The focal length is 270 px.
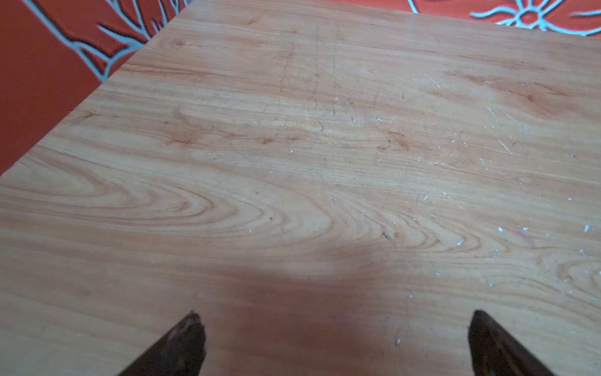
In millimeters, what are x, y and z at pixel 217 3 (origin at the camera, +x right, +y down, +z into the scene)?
(-114, -242, 378)

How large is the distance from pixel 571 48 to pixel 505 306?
1.168ft

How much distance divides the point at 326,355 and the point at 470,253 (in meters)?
0.110

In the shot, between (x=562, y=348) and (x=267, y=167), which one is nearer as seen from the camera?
(x=562, y=348)

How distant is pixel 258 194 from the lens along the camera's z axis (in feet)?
0.668

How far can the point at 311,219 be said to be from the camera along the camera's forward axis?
190 mm

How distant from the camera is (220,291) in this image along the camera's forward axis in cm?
16.8

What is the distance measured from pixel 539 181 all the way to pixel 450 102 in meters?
0.104

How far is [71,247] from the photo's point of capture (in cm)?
19.0

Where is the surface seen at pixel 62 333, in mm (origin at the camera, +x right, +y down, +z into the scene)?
(-125, 72, 163)

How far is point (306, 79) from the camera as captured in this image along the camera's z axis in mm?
277

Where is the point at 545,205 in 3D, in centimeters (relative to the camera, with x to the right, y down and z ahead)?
(18.7, 1.2, 18.3)

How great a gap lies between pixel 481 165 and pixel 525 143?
0.056m

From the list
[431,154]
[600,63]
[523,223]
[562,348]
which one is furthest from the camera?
[600,63]

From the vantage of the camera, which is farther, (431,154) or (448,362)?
(431,154)

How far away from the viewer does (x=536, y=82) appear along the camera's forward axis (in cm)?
26.2

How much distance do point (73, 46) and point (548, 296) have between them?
1.508 ft

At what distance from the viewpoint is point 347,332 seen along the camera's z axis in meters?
0.151

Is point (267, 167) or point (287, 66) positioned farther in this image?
point (287, 66)

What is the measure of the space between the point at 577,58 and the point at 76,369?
1.731ft

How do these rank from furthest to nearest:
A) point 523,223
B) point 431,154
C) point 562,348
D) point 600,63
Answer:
point 600,63
point 431,154
point 523,223
point 562,348

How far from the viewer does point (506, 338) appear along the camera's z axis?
0.236 ft

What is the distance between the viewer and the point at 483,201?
0.188 m
